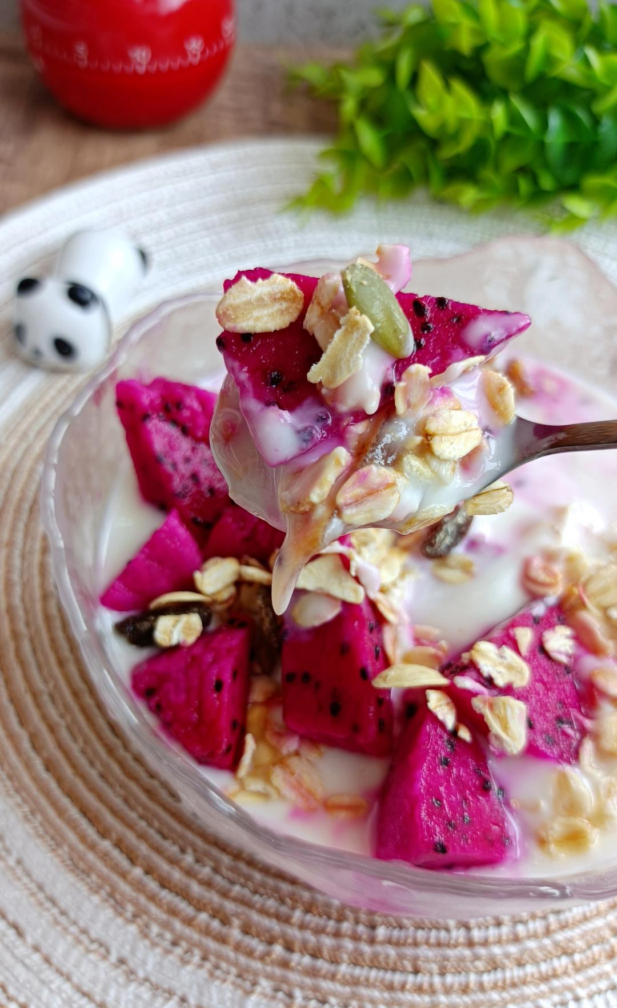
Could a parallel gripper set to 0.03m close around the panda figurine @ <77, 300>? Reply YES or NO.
YES.
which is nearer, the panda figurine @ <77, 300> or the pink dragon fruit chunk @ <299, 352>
The pink dragon fruit chunk.
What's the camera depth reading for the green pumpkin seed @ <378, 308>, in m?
About 0.191m.
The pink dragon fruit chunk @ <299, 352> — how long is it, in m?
About 0.039m.
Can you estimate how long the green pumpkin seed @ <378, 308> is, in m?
About 0.014m.
